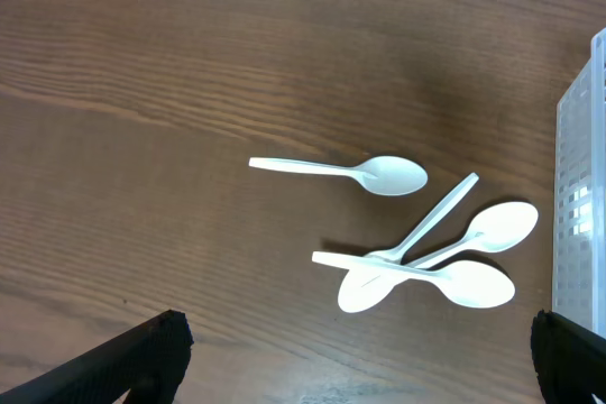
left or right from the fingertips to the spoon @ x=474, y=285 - right
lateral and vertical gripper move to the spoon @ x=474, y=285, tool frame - right by 9.9 centimeters / down by 12.5 centimeters
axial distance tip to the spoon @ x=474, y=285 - 17.3 centimeters
